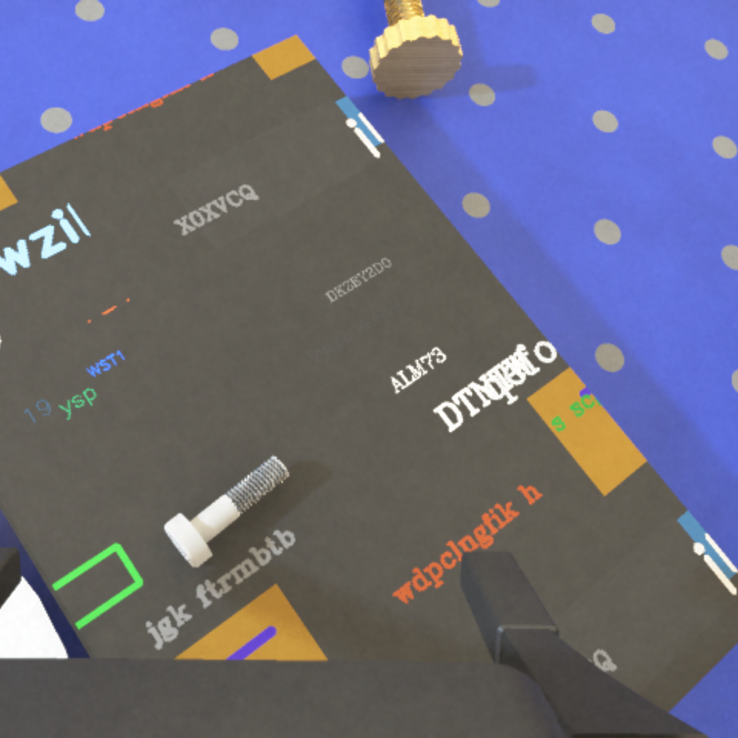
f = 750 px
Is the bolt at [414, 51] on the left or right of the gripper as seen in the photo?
That's right.
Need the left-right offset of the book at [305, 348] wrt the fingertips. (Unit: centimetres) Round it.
For the book at [305, 348]: 1cm to the right.
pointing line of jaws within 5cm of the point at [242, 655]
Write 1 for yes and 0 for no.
1
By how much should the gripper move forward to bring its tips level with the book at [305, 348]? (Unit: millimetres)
Looks like 63mm.
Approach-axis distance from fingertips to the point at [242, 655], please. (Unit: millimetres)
The point at [242, 655] is 24mm ahead.
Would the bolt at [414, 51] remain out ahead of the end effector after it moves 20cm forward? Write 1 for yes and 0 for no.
0
